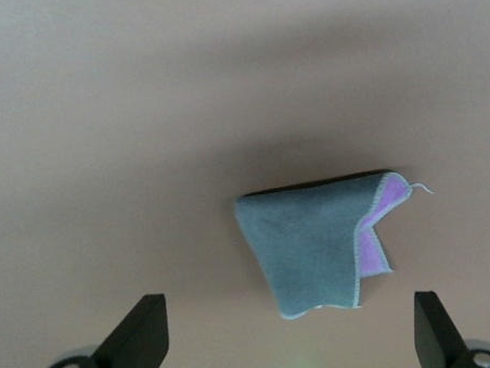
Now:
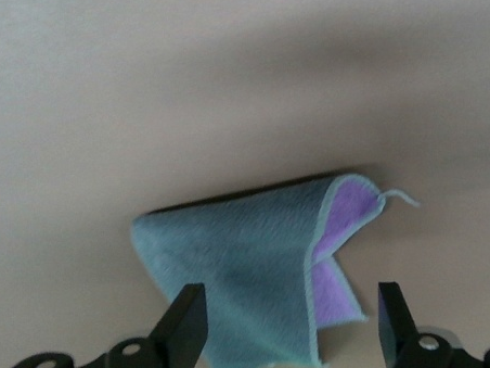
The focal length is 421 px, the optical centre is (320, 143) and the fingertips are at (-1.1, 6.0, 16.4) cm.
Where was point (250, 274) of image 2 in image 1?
[321, 236]
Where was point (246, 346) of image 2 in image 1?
[307, 290]
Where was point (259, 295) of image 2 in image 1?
[325, 251]
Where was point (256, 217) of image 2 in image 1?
[332, 199]
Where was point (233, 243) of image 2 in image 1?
[317, 215]
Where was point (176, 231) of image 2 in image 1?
[272, 207]
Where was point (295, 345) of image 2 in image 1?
[344, 288]
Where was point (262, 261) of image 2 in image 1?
[331, 228]
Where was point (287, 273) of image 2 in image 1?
[343, 237]
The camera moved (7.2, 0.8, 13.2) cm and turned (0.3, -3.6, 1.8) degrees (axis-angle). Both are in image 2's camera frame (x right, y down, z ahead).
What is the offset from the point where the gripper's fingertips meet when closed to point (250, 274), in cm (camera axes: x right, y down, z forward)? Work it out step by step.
Same point in image 1: (321, 236)
Lens distortion: small
Without the rotation = (321, 236) rotated by (-0.3, 3.6, -1.8) degrees = (350, 238)
Disparity in x = 350 - 250 = 100 px
Pixels from centre = 350 - 320 = 30 px
Depth = (focal length * move right - pixels from centre * move ahead) / disparity = (421 * 7.2 - 30 * 13.2) / 100 = (3031.2 - 396) / 100 = 2635.2 / 100 = 26.4 cm
Right of the camera = (x - centre x) * depth / focal length = (250 - 320) * 26.4 / 421 = -4.4 cm
Down from the camera = (y - centre y) * depth / focal length = (274 - 143) * 26.4 / 421 = 8.2 cm
From the fingertips = (right, down, depth) - fingertips = (-4.4, 8.2, 26.4) - (-1.1, 6.0, 16.4) = (-3.3, 2.2, 10.0) cm
Between the fingers? no
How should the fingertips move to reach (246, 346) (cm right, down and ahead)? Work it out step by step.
Same point in image 1: (307, 290)
Lens distortion: small
Without the rotation = (307, 290) rotated by (-0.3, 3.6, -1.8) degrees = (338, 292)
Disparity in x = 338 - 246 = 92 px
Pixels from centre = 338 - 320 = 18 px
Depth = (focal length * move right - pixels from centre * move ahead) / disparity = (421 * 7.2 - 18 * 13.2) / 92 = (3031.2 - 237.6) / 92 = 2793.6 / 92 = 30.4 cm
Right of the camera = (x - centre x) * depth / focal length = (246 - 320) * 30.4 / 421 = -5.3 cm
Down from the camera = (y - centre y) * depth / focal length = (346 - 143) * 30.4 / 421 = 14.7 cm
From the fingertips = (right, down, depth) - fingertips = (-5.3, 14.7, 30.4) - (-1.1, 6.0, 16.4) = (-4.2, 8.7, 14.0) cm
Between the fingers? no
